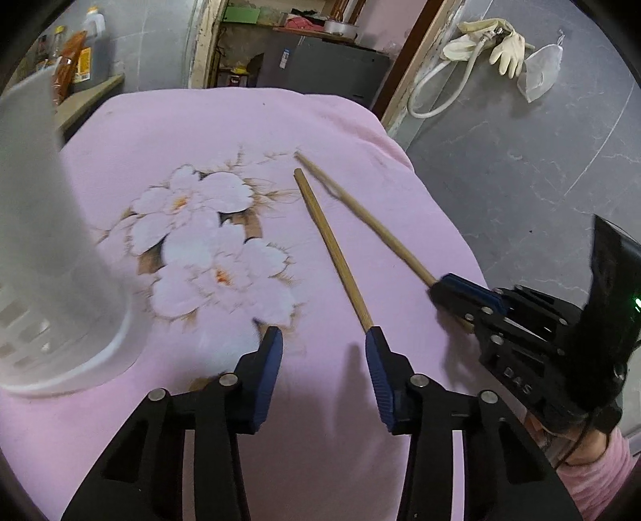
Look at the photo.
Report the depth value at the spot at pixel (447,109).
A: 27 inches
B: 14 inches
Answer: A
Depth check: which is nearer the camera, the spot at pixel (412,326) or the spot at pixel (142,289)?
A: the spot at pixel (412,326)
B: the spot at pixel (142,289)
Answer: B
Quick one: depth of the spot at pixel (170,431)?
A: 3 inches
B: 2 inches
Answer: B
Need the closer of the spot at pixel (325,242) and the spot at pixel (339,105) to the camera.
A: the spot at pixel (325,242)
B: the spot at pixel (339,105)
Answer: A
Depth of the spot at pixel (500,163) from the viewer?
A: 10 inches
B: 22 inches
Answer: B
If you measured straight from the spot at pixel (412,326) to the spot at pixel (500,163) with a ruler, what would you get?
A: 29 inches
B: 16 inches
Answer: A
